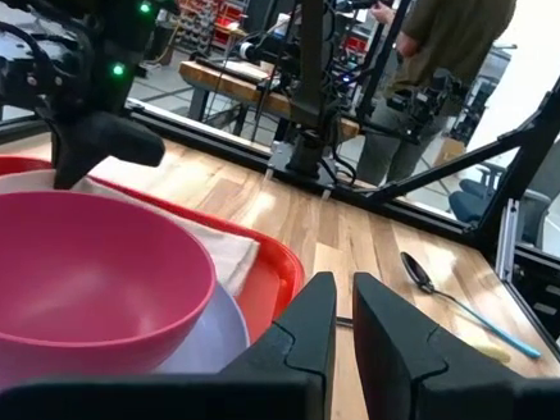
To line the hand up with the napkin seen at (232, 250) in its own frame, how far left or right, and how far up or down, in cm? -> 9 centimetres to the left, 12 centimetres down
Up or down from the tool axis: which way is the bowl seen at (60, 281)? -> down
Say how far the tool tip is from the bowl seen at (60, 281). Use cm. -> 26 centimetres
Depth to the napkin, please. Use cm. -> 45 centimetres
